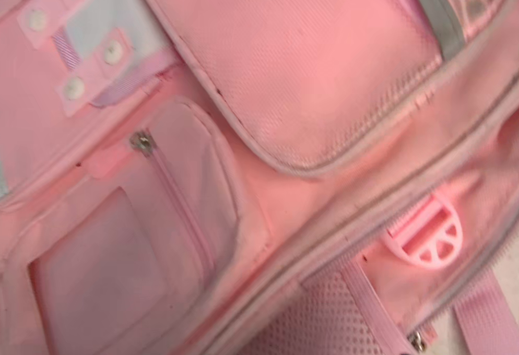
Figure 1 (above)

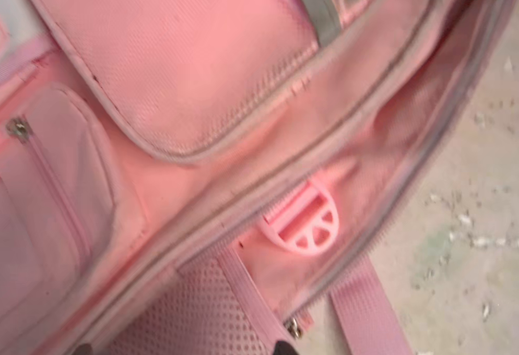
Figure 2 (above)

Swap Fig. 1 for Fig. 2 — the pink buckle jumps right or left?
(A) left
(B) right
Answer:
(A) left
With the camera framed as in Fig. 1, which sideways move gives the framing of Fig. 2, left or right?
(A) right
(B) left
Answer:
(A) right
